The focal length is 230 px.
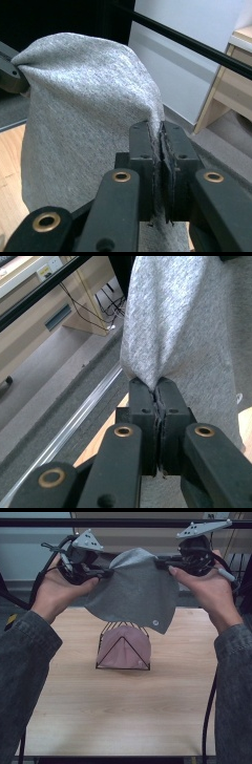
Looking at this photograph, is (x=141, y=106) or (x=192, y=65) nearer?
(x=141, y=106)

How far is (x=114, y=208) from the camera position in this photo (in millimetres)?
59

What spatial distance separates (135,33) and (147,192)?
1759 millimetres

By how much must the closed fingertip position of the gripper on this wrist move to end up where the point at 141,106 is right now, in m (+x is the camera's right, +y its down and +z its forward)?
(-0.005, -0.018, 0.005)

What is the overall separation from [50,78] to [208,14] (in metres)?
1.308

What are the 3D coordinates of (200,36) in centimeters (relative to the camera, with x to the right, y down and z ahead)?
(42.6, -51.6, 129.0)

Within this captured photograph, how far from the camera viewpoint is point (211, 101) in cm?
146.0

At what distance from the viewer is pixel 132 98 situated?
0.115 m

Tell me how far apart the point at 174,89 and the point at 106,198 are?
5.271 ft

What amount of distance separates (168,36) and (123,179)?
3.804 ft

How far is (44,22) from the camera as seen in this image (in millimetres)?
1311

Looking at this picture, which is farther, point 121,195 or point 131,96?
point 131,96

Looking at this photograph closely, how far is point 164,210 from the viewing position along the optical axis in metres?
0.091

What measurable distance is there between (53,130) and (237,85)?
52.70 inches

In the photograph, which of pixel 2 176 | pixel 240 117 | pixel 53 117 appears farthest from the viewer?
pixel 240 117

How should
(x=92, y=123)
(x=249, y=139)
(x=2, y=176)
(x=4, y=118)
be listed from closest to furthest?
(x=92, y=123) < (x=2, y=176) < (x=4, y=118) < (x=249, y=139)

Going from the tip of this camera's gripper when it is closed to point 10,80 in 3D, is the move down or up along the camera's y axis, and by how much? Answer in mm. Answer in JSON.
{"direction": "up", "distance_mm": 41}

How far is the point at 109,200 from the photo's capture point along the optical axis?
62mm

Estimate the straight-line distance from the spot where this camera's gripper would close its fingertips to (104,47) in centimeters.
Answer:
6.1

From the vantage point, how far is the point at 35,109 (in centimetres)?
17.0

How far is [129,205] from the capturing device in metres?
0.060

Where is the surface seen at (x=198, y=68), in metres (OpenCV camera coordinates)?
(0.453, -0.355, 1.394)

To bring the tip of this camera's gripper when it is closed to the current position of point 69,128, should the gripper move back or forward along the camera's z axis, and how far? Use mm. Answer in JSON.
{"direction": "forward", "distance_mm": 42}

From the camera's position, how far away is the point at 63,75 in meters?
0.139

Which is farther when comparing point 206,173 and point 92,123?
point 92,123

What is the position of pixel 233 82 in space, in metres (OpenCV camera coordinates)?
(0.625, -0.253, 1.295)

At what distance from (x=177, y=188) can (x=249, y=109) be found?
1.392 metres
